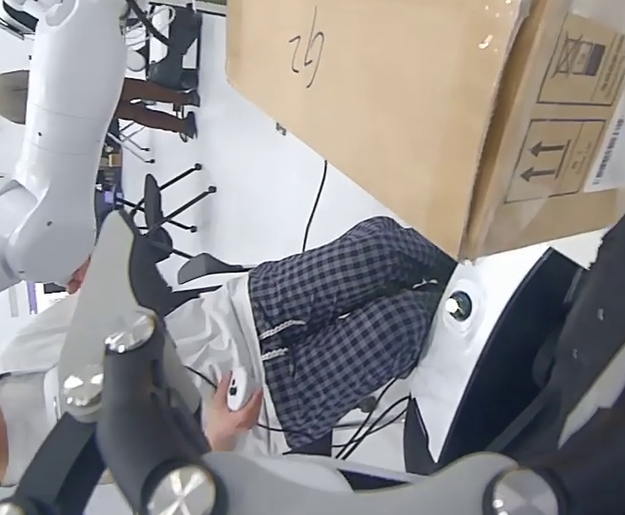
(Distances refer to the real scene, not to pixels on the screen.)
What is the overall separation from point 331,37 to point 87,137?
37.4 cm

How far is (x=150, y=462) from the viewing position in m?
0.072

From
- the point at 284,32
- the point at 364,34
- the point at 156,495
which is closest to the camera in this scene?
the point at 156,495

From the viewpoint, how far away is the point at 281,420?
0.911 meters

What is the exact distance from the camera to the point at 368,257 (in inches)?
34.64

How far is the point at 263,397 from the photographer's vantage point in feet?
3.013

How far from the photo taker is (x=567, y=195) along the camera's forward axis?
17.0 centimetres

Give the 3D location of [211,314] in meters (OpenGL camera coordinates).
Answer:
(-0.214, -0.113, -1.000)

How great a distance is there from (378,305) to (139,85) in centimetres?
275.5

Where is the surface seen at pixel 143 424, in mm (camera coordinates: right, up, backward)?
(-26, -25, -75)

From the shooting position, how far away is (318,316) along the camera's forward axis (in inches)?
35.98

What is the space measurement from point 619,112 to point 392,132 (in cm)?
9.2

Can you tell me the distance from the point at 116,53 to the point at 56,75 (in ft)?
0.195

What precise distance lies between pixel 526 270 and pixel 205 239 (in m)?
3.020

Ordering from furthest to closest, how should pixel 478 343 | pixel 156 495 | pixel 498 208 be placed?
pixel 478 343
pixel 498 208
pixel 156 495

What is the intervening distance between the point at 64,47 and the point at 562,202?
0.466 m

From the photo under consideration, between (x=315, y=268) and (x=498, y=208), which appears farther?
(x=315, y=268)

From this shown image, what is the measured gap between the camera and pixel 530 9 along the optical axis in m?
0.120

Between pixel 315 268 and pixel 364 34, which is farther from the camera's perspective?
pixel 315 268

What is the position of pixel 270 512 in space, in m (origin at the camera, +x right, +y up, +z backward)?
(-0.006, -0.033, -0.065)

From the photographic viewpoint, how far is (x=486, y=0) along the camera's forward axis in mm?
130

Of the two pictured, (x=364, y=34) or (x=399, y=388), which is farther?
(x=399, y=388)

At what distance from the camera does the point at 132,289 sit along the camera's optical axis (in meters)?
0.099
